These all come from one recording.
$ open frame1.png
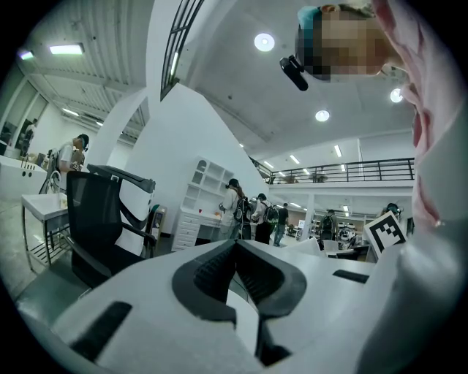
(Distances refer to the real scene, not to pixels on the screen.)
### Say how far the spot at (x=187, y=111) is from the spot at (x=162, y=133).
roughly 81 centimetres

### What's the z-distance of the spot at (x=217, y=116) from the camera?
roughly 267 centimetres

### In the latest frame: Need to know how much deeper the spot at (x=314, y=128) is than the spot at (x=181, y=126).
roughly 240 centimetres

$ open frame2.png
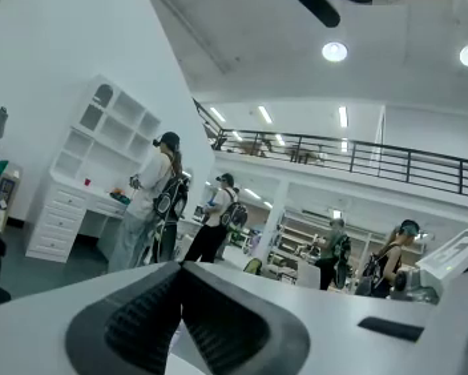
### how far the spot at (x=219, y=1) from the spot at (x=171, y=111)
roughly 399 centimetres

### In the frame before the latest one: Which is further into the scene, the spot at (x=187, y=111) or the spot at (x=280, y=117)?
the spot at (x=280, y=117)

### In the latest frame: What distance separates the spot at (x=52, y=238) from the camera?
roughly 125 centimetres

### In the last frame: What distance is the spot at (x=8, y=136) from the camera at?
roughly 104 centimetres

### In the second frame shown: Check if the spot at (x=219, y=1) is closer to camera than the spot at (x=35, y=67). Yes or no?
no

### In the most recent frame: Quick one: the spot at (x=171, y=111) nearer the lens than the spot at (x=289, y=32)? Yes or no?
yes

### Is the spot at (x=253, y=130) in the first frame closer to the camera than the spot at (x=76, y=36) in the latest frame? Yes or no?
no

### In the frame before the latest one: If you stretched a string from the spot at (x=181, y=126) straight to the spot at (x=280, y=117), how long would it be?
roughly 499 centimetres

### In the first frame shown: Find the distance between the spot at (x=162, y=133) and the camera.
roughly 196 centimetres

